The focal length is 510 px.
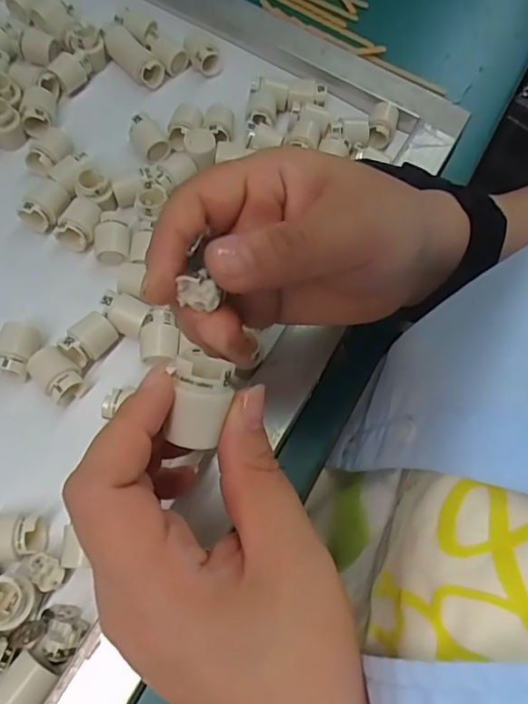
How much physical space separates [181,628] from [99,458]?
0.048 m

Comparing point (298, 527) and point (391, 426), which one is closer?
point (298, 527)

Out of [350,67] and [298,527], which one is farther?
[350,67]

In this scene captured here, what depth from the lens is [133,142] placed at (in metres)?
0.332

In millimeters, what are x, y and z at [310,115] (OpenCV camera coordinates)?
(31, -159, 341)

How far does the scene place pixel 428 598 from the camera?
14.7 cm

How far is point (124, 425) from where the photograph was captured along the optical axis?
0.464 feet

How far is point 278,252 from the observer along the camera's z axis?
16.3 cm

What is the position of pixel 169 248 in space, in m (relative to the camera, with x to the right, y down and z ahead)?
(-0.030, -0.032, 0.160)

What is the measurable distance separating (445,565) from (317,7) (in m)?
0.440

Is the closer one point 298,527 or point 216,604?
point 216,604

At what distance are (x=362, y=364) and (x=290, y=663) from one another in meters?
0.178

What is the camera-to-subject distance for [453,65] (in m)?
0.406

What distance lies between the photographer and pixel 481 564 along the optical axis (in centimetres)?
14.3

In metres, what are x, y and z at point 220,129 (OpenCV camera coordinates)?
(-0.029, -0.145, 0.331)

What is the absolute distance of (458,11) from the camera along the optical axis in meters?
0.585

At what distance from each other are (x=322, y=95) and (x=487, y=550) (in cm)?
31.3

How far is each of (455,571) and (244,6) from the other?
398 mm

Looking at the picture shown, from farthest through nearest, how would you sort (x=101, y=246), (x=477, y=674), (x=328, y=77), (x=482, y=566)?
(x=328, y=77), (x=101, y=246), (x=482, y=566), (x=477, y=674)

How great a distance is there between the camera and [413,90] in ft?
1.188

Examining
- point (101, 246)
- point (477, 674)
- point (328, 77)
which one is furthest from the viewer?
point (328, 77)

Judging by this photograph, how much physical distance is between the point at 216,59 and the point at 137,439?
0.322 meters

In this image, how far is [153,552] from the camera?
0.424 feet
